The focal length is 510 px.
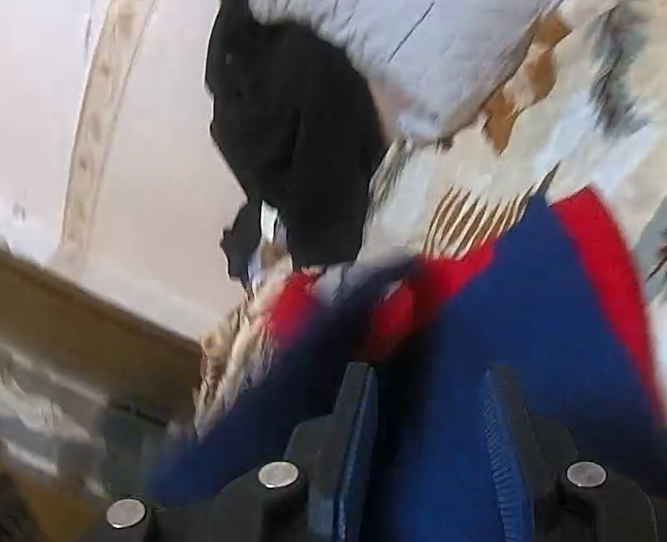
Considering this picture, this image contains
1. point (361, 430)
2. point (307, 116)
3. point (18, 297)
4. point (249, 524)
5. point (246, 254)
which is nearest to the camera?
point (249, 524)

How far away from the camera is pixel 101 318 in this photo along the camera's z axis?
1.408 meters

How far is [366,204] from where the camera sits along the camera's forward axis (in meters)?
0.641

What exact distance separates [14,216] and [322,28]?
1.315 m

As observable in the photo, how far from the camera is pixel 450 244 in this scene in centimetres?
41.3

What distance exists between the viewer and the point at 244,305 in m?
0.948

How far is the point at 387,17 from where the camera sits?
1.441ft

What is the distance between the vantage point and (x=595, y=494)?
6.3 cm

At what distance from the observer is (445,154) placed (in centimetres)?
47.7

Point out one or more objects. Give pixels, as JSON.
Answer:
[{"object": "red-and-blue garment", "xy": [455, 405]}]

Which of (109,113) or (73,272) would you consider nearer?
(109,113)

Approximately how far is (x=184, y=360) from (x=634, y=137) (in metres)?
1.417

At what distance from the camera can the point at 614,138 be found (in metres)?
0.268

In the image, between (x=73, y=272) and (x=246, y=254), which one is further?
(x=73, y=272)

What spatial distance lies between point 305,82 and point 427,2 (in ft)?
0.834

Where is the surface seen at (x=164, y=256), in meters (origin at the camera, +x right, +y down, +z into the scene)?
(-0.480, -0.035, 1.393)

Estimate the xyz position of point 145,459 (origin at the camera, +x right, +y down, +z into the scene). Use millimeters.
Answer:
(-520, 502, 1251)

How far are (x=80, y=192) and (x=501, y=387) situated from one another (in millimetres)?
1395
